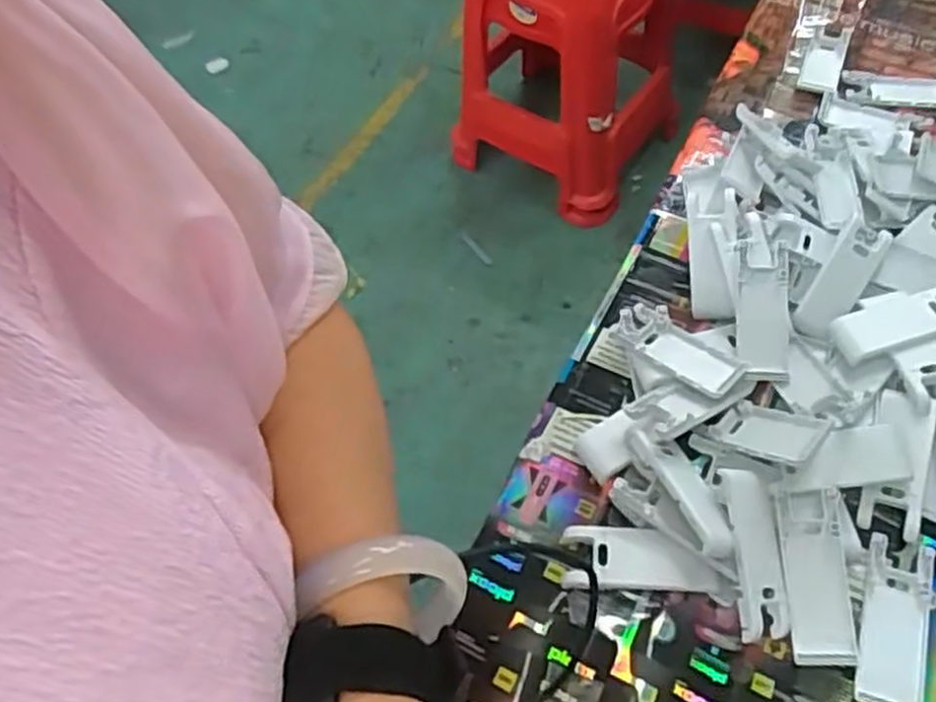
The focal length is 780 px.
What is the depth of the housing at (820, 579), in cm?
49.9
